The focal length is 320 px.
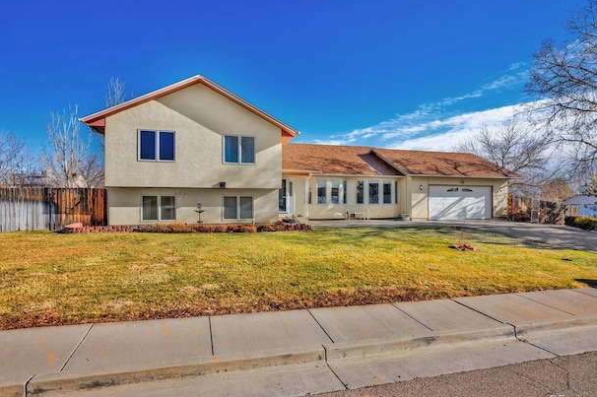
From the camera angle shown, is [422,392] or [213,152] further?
[213,152]

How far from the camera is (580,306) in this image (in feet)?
18.2

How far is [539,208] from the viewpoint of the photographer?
20687 mm

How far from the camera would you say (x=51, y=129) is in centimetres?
2485

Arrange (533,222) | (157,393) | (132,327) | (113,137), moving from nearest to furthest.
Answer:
(157,393)
(132,327)
(113,137)
(533,222)

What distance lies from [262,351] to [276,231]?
10.1 m

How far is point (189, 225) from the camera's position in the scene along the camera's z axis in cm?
1471

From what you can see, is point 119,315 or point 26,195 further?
point 26,195

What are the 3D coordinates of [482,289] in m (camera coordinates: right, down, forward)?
(3.61, 1.78, 6.31)

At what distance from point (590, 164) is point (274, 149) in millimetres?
18607

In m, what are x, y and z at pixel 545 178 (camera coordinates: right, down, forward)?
(25.21, -2.02, 32.84)

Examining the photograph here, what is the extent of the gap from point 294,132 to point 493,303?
12.1 metres

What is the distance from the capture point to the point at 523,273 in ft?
25.0

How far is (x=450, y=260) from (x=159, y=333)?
740cm

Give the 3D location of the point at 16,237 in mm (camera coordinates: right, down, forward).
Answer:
(-10107, 1409, 11519)

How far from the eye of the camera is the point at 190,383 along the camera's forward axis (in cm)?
327

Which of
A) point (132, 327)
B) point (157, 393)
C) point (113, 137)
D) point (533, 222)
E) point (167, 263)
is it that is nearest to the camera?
point (157, 393)

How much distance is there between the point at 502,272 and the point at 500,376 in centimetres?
491

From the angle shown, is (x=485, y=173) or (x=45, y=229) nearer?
(x=45, y=229)

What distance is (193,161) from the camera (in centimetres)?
1455

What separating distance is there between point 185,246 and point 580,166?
22593 millimetres

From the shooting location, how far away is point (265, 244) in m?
10.2

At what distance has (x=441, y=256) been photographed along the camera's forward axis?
9.08 metres
